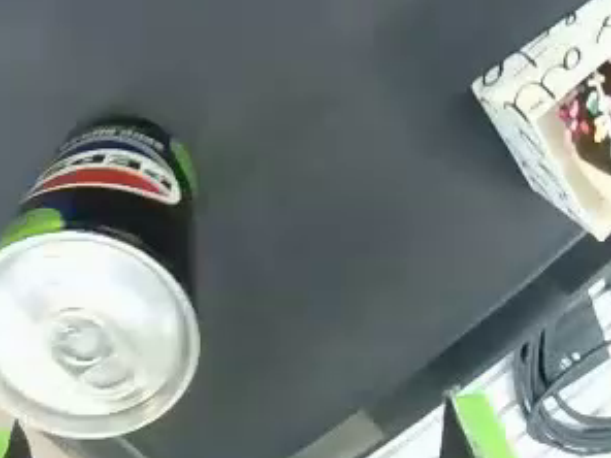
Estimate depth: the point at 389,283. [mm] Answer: 293 mm
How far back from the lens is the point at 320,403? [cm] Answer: 30.9 cm
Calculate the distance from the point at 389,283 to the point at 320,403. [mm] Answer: 60 mm
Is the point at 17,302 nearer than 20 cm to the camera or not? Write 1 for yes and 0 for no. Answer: 1
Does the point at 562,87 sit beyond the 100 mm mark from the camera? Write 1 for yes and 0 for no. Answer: 1
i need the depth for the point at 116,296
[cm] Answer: 15.3 cm
